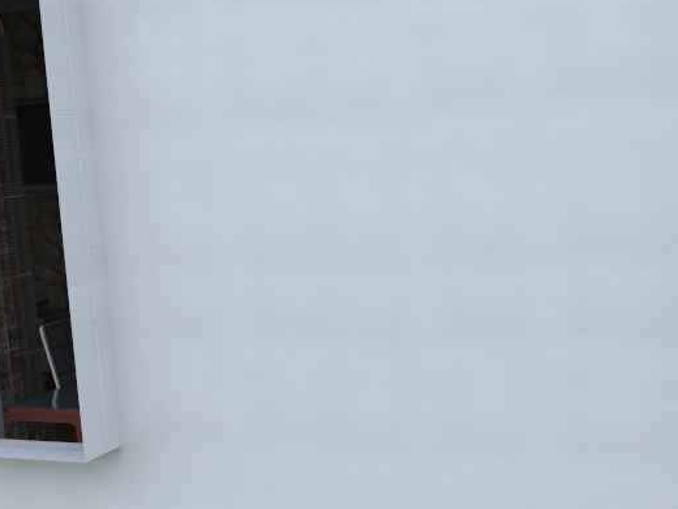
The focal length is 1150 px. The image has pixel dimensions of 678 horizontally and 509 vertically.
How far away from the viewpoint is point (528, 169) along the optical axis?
10.6 feet

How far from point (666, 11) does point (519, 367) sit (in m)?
1.07

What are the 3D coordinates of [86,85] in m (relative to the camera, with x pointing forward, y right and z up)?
(3.81, -0.82, 0.55)

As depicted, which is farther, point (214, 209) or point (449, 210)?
point (214, 209)

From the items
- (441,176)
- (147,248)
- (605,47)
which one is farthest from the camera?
(147,248)

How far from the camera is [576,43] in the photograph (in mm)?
3147

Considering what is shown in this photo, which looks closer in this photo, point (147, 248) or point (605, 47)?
point (605, 47)

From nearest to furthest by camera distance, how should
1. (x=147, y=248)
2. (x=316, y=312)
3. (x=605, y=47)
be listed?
(x=605, y=47), (x=316, y=312), (x=147, y=248)

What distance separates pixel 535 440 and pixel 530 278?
1.56 feet

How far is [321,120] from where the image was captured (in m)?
3.49

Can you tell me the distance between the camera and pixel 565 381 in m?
3.27

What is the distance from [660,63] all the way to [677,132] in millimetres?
189

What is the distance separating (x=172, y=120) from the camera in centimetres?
370

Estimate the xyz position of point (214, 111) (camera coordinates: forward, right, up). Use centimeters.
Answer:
(364, -39, 45)

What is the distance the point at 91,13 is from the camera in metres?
3.78

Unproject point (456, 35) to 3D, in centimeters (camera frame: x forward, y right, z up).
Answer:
(328, 34, 62)

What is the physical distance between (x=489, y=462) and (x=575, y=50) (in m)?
1.22

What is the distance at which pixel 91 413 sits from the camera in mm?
3791

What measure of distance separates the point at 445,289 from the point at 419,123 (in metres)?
0.49

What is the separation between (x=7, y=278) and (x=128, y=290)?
2211mm

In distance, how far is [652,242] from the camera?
10.2 ft

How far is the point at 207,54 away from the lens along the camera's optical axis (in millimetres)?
3622

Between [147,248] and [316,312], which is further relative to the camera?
[147,248]
